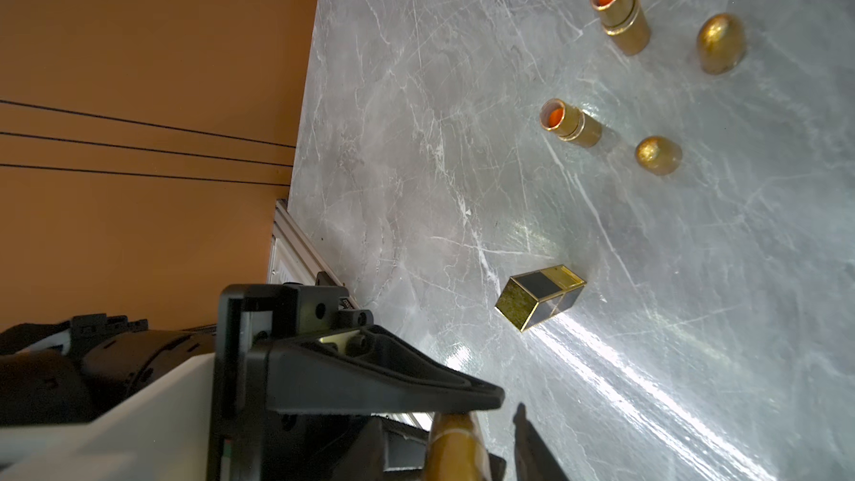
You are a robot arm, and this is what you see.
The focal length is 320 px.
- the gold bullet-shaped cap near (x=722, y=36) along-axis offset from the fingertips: 4.5 in
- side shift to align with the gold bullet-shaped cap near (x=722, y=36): 5.0 in to the right
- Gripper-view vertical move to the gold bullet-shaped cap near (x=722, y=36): up
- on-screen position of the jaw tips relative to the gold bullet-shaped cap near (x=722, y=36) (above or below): below
